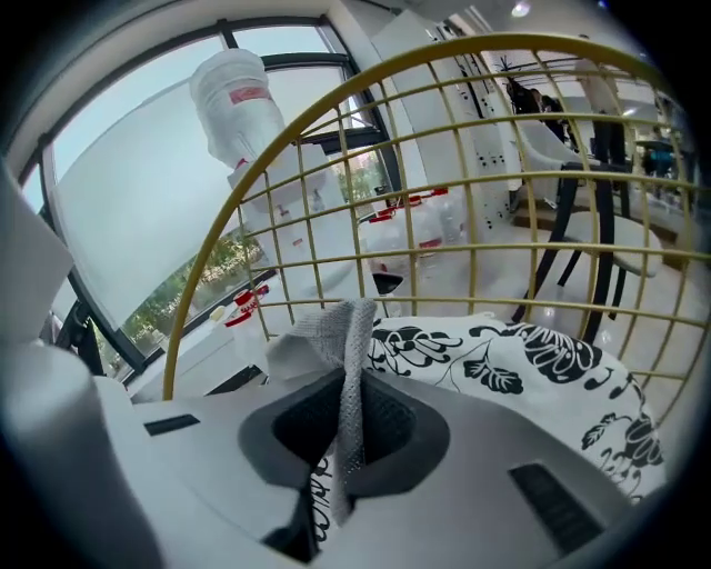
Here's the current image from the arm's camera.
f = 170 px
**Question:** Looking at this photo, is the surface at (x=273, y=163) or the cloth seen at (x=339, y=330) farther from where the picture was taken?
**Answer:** The surface at (x=273, y=163).

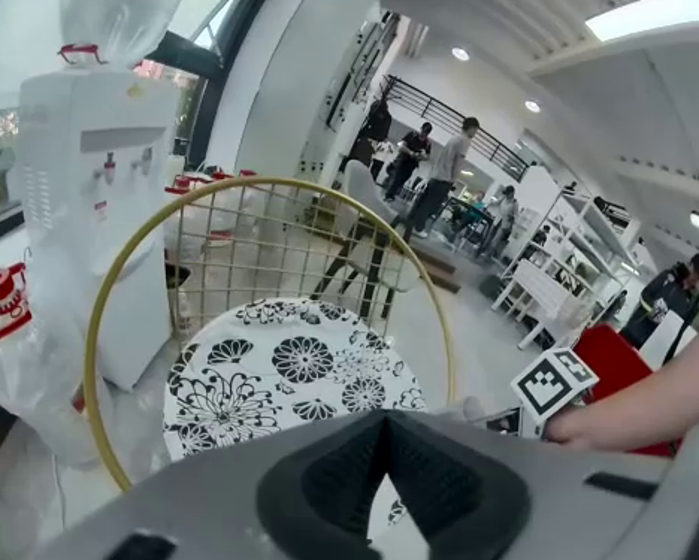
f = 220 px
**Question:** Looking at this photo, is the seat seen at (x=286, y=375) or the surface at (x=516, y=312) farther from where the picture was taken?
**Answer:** The surface at (x=516, y=312).

